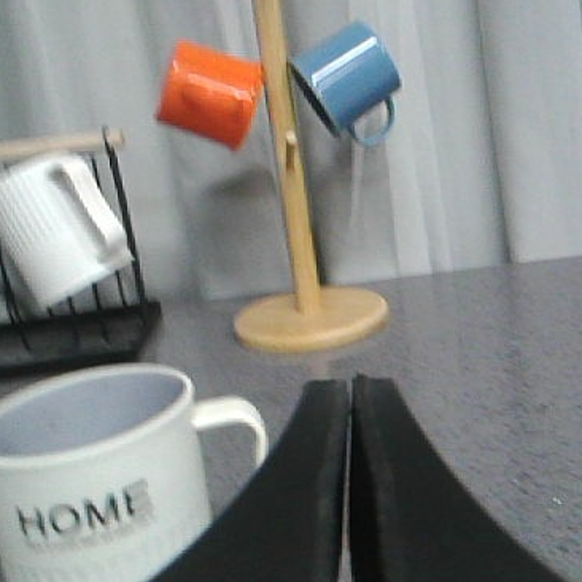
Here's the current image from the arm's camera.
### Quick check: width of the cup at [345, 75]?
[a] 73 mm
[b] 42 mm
[a]

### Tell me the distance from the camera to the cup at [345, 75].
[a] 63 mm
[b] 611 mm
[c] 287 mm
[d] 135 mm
[b]

